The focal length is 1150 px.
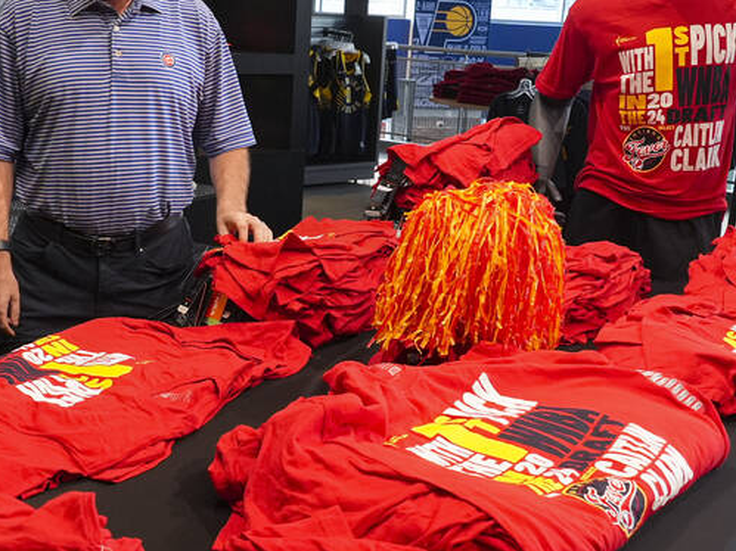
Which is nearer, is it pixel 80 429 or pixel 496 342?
pixel 80 429

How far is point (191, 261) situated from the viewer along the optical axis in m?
2.68

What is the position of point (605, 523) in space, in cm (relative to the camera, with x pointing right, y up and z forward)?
(26, -27, 127)

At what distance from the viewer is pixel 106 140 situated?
2.41 m

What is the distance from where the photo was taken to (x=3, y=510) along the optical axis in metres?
1.09

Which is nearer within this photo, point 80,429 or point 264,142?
point 80,429

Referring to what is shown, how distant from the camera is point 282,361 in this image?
6.49 ft

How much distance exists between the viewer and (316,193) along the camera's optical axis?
9107 mm

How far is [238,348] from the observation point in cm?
196

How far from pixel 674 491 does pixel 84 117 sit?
1468 millimetres

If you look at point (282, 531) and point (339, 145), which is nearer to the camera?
point (282, 531)

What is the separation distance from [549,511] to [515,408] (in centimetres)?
35

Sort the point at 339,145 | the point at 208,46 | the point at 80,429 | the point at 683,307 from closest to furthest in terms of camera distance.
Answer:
the point at 80,429 < the point at 683,307 < the point at 208,46 < the point at 339,145

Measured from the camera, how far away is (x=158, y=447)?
1580 millimetres

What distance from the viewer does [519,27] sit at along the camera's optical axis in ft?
45.9

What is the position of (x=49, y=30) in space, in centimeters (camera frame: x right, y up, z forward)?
(-66, 51, 239)

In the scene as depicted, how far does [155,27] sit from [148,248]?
47 centimetres

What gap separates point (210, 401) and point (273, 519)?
55cm

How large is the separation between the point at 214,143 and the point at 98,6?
0.42 metres

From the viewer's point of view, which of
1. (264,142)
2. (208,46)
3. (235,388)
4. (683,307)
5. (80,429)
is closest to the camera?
(80,429)

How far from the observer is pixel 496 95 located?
22.8ft

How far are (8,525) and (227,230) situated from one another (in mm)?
1341

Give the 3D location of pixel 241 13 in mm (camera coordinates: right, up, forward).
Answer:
(-676, 1359, 6161)
